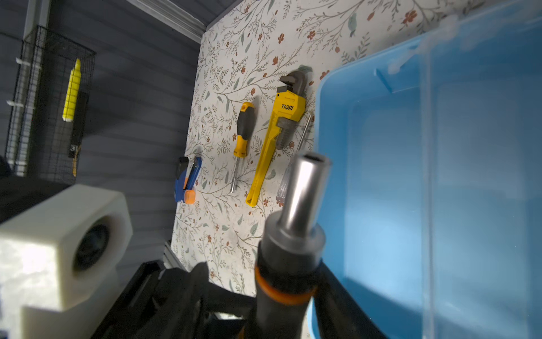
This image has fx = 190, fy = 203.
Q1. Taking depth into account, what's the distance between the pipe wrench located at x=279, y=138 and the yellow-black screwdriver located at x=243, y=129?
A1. 3.7 inches

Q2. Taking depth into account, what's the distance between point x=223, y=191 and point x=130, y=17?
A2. 22.3 inches

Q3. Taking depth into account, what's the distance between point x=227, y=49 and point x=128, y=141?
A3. 15.7 inches

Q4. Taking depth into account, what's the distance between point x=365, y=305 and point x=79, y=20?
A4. 32.6 inches

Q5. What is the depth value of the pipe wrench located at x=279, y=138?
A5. 12.8 inches

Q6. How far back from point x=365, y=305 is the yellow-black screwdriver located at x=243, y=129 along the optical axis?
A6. 6.6 inches

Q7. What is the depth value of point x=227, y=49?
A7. 20.4 inches

